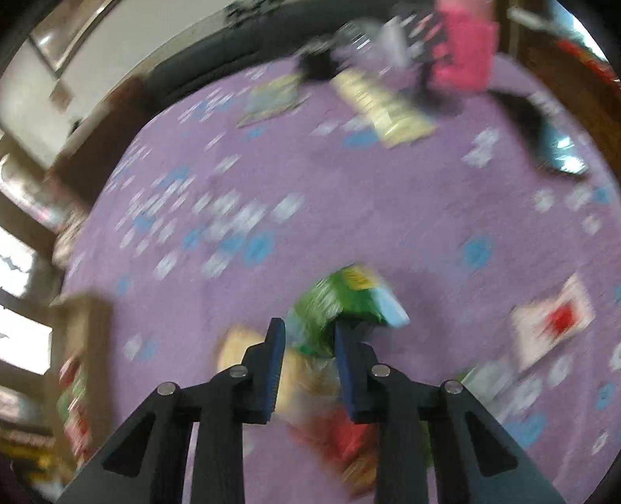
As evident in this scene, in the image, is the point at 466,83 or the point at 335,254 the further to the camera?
the point at 466,83

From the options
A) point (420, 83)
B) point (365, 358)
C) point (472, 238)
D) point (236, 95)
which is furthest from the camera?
point (236, 95)

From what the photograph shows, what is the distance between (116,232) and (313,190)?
0.30m

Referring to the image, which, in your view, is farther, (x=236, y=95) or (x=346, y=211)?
(x=236, y=95)

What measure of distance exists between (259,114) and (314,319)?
0.28 m

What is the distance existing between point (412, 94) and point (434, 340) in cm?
26.7

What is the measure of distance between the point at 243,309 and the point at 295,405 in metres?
0.08

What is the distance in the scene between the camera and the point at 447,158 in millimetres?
172

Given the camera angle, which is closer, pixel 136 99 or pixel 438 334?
pixel 438 334

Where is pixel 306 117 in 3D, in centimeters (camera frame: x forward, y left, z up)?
(24.9, 0.5, 15.6)

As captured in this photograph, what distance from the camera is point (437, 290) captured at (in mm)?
135

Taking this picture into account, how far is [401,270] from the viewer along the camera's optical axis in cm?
14.8

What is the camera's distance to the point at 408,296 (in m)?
0.14

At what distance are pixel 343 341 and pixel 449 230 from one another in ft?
0.37

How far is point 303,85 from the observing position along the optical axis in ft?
0.96

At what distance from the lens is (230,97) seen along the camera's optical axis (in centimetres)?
34.9

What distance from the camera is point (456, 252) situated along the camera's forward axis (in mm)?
141

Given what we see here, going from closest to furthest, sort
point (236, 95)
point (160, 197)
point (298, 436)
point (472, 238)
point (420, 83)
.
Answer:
point (298, 436), point (472, 238), point (420, 83), point (160, 197), point (236, 95)

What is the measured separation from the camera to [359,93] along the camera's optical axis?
8.50 inches

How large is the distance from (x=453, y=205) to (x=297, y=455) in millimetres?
205

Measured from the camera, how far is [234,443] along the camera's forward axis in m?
0.04

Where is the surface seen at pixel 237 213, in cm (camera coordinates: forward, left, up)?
(20.8, 6.6, 3.5)

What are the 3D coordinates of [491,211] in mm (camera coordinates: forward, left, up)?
(142, -136, 32)
